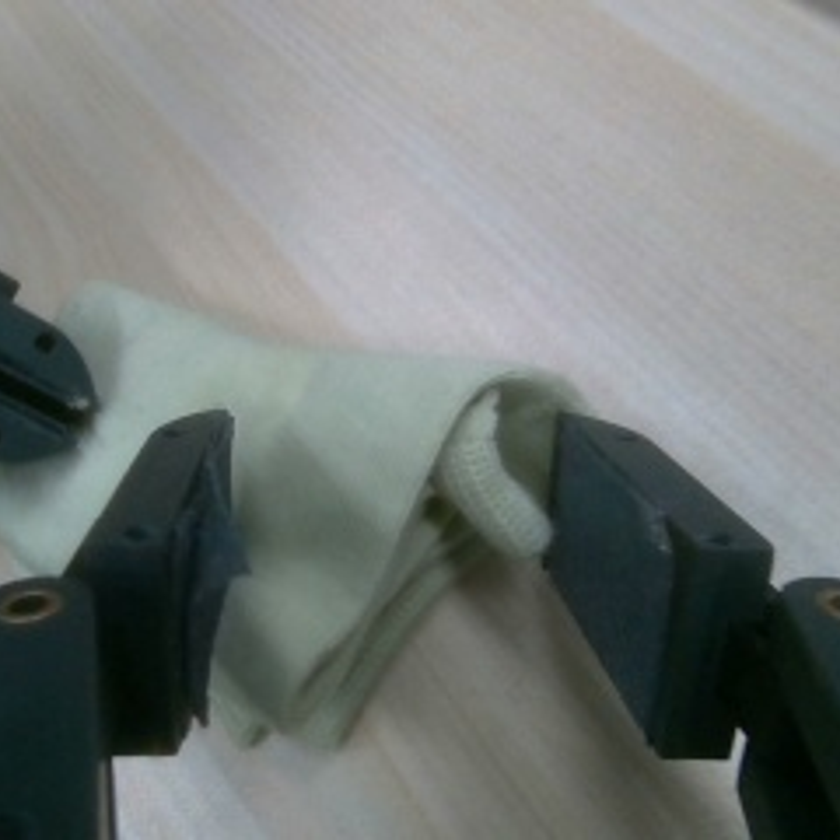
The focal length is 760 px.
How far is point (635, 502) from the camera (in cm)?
7.4
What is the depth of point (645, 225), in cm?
13.4
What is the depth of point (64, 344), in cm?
11.5
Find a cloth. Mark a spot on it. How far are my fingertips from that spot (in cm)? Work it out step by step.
Where the fingertips would meet: at (381, 464), depth: about 11.2 cm
Cloth: at (316, 435), depth: about 9.8 cm
Ahead = object depth - fingertip depth = 9.8 - 11.2 = -1.4 cm
Right of the fingertips: about -0.9 cm
Down from the fingertips: about -0.4 cm
Distance = sqrt(ahead^2 + right^2 + down^2) = sqrt((-1.4)^2 + (-0.9)^2 + (-0.4)^2) = 1.7 cm
